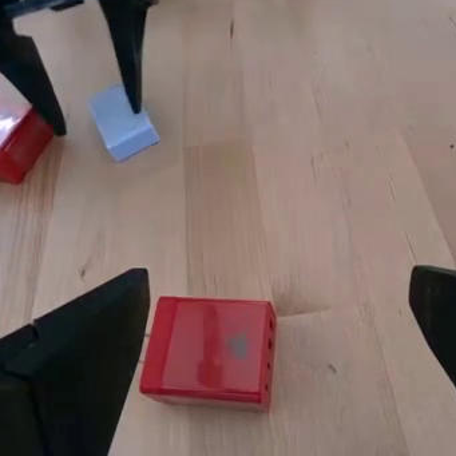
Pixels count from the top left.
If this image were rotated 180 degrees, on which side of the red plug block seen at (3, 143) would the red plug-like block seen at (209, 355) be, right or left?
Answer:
left
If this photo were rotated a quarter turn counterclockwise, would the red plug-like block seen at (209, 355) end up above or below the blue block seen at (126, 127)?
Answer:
above
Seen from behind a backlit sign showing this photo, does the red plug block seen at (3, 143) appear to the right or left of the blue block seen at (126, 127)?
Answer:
right
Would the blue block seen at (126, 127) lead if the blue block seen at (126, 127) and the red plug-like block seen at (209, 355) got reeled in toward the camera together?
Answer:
no
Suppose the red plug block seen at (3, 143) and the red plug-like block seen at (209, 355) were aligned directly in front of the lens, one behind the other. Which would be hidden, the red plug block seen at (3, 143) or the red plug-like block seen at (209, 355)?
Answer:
the red plug block
